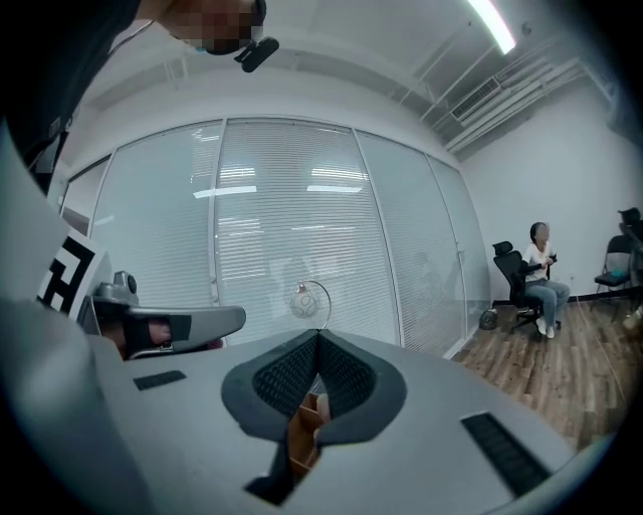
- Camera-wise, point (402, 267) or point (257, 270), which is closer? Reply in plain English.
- Point (257, 270) is closer to the camera.
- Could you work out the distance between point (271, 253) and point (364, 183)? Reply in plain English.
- Straight line: 85.4 cm.
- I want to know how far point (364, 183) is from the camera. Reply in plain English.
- The depth is 107.7 cm.
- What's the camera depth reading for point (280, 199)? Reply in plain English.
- Looks like 86.7 cm.
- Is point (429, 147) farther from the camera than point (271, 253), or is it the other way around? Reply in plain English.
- Point (429, 147) is further away.
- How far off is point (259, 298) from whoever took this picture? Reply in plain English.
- I'd estimate 73.8 cm.
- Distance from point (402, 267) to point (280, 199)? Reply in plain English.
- ~95.7 cm
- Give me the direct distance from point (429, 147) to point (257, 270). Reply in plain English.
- Somewhere around 261.1 cm.
